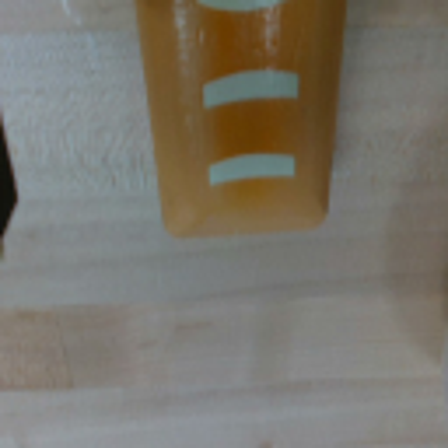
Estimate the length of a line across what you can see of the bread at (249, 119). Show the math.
Actual span ≈ 4.2 cm
Edge pixels: (152, 119), (334, 119)
Span in pixels = 334 - 152 = 182 px
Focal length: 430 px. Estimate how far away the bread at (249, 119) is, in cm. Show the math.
Depth = focal length · actual span / span in pixels = 430 · 4.2 / 182 = 9.9 cm
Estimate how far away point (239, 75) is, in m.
0.087
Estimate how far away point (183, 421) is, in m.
0.181
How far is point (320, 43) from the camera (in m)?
0.090
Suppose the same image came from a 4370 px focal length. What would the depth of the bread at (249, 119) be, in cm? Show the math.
Depth = focal length · actual span / span in pixels = 4370 · 4.2 / 182 = 100.8 cm
